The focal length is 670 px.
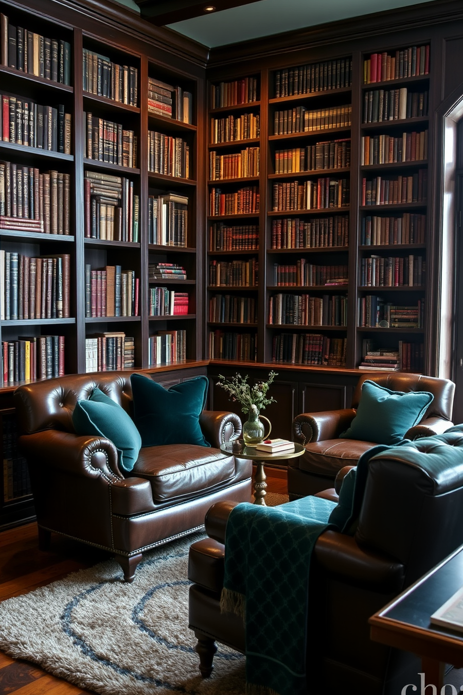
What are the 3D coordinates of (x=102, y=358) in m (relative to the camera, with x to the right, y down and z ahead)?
(-0.92, 0.08, 4.81)

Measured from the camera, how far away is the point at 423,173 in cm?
474

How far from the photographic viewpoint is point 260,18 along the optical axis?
4853mm

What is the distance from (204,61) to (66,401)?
3.26 meters

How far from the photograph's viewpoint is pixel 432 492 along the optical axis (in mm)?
1900

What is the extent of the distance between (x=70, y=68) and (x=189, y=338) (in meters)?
2.34

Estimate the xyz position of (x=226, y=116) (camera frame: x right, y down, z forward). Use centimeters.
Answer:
(-4, -198, 573)

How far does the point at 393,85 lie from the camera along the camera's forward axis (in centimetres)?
492

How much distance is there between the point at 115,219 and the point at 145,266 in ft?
1.38

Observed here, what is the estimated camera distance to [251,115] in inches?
216

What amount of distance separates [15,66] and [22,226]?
3.16ft

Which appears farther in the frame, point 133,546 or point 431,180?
point 431,180

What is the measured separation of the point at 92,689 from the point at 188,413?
1.86 m

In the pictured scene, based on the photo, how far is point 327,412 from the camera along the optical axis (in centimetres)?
449

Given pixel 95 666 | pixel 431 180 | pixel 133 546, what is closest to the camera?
pixel 95 666

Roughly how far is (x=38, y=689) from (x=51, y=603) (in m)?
0.63

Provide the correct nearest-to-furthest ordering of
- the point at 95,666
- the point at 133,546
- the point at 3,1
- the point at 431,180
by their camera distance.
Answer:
the point at 95,666 → the point at 133,546 → the point at 3,1 → the point at 431,180

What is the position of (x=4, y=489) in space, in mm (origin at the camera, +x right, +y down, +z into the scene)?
(-1359, 851, 4036)

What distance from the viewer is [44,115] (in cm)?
430

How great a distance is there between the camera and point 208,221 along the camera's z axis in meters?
5.76

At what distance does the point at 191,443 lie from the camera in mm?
4057

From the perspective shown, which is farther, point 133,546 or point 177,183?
point 177,183
